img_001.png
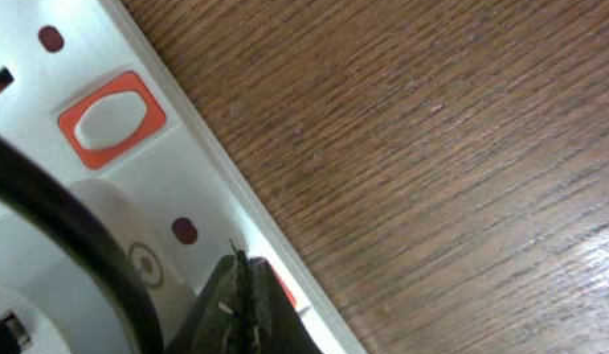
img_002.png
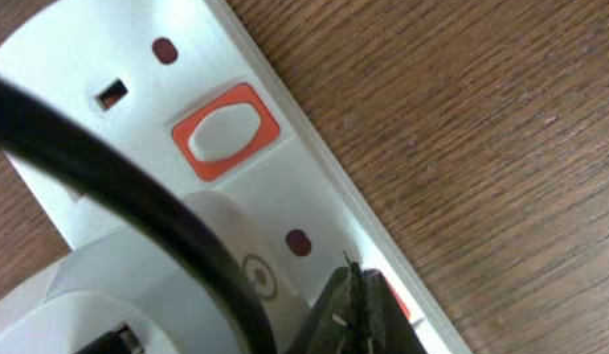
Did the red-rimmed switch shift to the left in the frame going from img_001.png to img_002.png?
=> no
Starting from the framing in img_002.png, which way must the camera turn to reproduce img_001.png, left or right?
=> right
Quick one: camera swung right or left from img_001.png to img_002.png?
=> left
